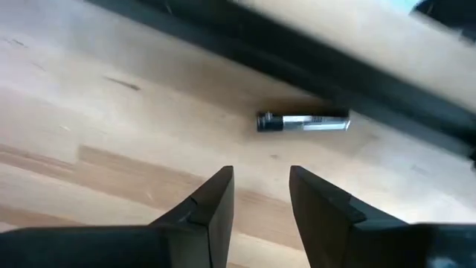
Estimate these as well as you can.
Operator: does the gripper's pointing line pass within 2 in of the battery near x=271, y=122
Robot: Yes.
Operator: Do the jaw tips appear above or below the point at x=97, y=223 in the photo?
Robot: Above.
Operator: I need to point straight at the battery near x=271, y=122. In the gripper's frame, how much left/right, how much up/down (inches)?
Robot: 0.1 right, 0.8 up
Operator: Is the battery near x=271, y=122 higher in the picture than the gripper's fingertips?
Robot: Yes.
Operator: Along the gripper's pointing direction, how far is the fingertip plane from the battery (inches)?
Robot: 0.5
